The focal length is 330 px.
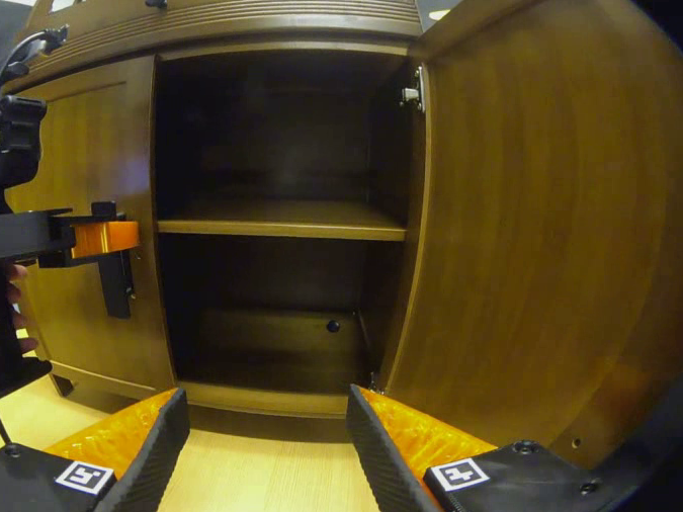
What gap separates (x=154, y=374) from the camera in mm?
358

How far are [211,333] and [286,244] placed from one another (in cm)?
26.3

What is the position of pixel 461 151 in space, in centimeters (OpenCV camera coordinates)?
(9.5, -8.7, 22.3)

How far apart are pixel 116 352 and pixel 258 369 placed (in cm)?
22.4

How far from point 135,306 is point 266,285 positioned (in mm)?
396

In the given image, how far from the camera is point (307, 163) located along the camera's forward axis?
2.047 feet

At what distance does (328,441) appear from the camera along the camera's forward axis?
443 millimetres

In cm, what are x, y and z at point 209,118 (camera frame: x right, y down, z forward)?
(-25.2, -32.1, 56.4)

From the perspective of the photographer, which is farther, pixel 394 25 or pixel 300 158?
pixel 300 158

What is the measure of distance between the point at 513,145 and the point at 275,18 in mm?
267

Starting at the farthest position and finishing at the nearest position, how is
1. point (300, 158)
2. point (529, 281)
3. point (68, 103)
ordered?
point (300, 158) → point (68, 103) → point (529, 281)

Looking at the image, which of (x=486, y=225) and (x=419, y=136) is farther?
(x=419, y=136)

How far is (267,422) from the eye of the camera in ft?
1.539

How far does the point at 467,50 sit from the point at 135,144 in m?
0.322

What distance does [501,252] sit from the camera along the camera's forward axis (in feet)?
0.599

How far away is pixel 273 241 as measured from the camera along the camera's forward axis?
0.678m

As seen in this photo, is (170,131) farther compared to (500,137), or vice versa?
(170,131)

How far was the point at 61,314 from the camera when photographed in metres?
0.312

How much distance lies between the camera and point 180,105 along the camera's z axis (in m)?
0.341

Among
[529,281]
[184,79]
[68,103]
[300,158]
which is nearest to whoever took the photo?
[529,281]

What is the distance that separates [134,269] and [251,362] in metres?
0.278

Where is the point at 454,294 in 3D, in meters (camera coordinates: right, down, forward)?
(0.089, 0.033, 0.241)

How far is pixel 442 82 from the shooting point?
229 millimetres
